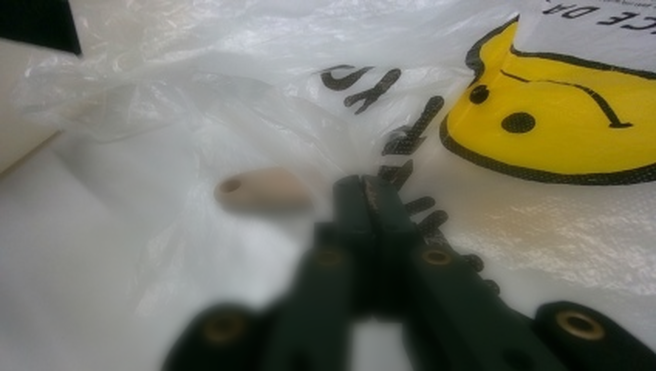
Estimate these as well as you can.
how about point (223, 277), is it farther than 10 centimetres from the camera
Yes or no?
Yes.
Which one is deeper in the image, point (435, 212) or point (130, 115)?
point (130, 115)
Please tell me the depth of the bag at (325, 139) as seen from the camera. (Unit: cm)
14.7
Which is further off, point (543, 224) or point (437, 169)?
point (437, 169)
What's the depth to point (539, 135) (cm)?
16.5
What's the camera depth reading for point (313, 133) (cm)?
15.1
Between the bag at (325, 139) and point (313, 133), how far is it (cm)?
0.7
